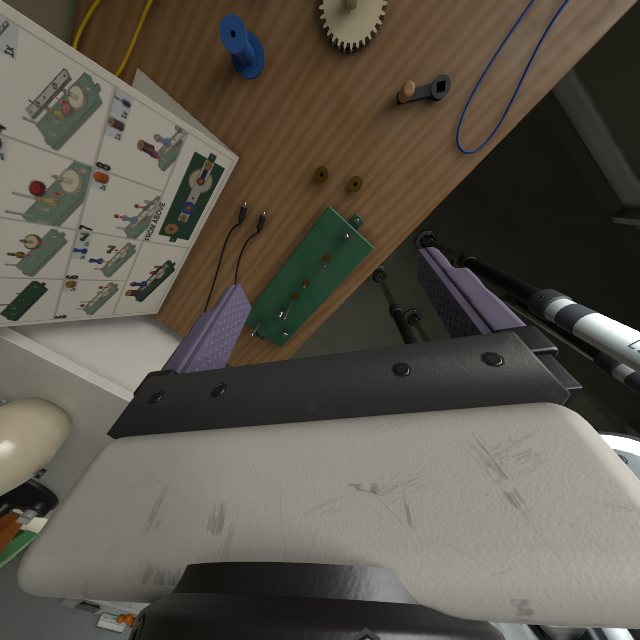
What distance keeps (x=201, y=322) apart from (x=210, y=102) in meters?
0.474

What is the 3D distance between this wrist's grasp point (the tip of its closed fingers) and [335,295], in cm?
39.7

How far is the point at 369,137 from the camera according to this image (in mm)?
404

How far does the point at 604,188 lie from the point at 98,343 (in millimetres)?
1931

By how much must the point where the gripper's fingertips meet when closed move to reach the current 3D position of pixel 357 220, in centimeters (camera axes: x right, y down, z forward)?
(6.9, -17.0, 30.9)

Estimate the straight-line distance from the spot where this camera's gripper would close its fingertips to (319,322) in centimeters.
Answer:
43.3

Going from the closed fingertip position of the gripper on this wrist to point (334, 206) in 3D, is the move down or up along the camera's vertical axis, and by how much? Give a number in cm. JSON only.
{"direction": "up", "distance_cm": 19.6}

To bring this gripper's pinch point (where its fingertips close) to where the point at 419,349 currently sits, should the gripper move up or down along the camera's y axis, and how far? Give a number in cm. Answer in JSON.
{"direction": "down", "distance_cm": 3.3}

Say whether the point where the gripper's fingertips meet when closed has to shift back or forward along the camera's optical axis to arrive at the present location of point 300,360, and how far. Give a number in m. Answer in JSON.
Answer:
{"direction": "back", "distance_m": 0.082}

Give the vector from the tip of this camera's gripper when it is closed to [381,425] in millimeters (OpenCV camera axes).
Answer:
(9, 47, -102)

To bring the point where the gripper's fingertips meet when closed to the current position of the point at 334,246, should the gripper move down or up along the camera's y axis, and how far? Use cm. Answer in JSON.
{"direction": "up", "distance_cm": 12.4}

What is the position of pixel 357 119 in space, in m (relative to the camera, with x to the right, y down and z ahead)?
(0.063, -0.336, 0.394)

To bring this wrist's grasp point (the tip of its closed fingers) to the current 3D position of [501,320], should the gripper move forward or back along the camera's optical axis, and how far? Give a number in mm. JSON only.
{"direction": "back", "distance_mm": 71}

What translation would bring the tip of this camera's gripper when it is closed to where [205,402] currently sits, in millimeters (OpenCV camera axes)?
(-36, 47, -86)

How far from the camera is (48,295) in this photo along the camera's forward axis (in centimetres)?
39.3

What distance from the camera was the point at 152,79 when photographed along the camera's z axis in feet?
1.271

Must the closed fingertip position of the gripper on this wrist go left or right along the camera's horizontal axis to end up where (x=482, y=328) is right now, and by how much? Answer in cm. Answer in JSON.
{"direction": "right", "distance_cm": 5.1}

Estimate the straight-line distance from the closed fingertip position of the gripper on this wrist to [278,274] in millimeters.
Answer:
379

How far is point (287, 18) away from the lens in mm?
345

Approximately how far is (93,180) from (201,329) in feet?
1.222
